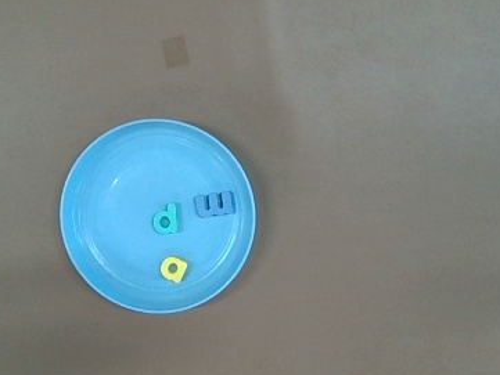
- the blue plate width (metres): 0.198
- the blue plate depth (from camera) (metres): 0.557
